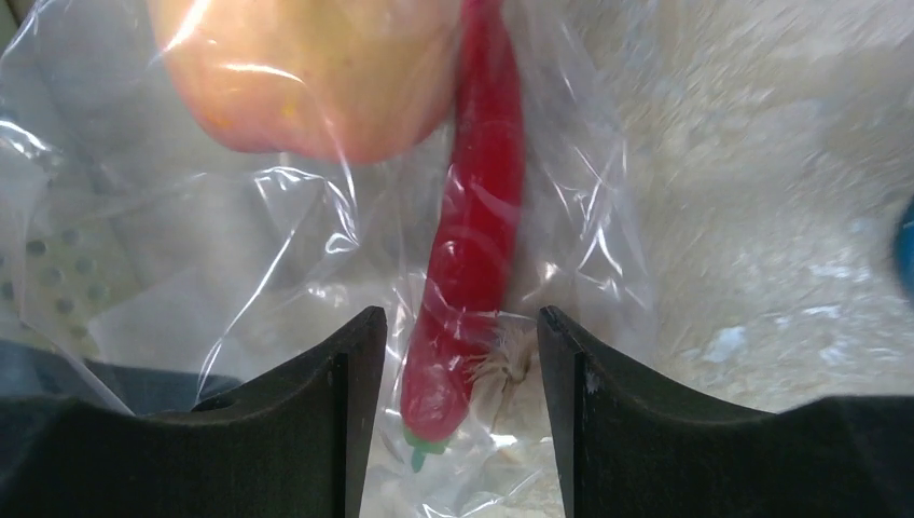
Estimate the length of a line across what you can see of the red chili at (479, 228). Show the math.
Real size ≈ 2.6 cm
Edge pixels: (440, 222), (515, 235)
Size in the image = √((515 - 440)² + (235 - 222)²) = 76 px
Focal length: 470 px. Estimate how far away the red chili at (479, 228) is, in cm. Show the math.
Distance from the camera = focal length × real size / size in the image = 470 × 2.6 / 76 = 16.1 cm
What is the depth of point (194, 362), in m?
0.244
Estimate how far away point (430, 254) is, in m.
0.166
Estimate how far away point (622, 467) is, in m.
0.071
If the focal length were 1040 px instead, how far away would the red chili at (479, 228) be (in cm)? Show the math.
Distance from the camera = focal length × real size / size in the image = 1040 × 2.6 / 76 = 35.6 cm
